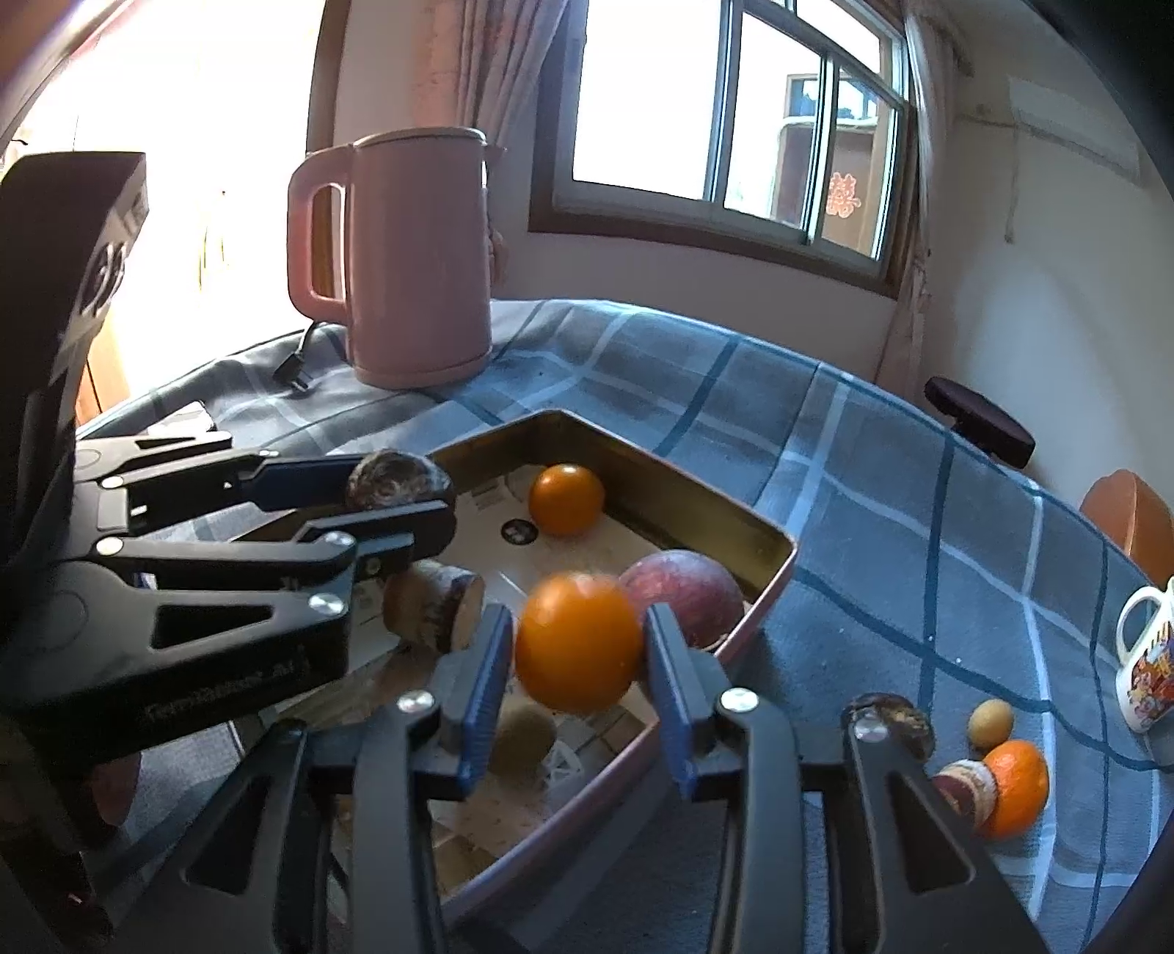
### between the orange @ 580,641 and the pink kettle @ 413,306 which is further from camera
the pink kettle

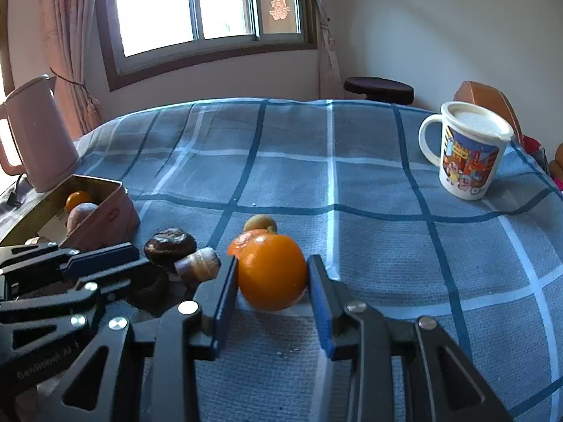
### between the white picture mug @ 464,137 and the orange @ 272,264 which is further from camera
the white picture mug

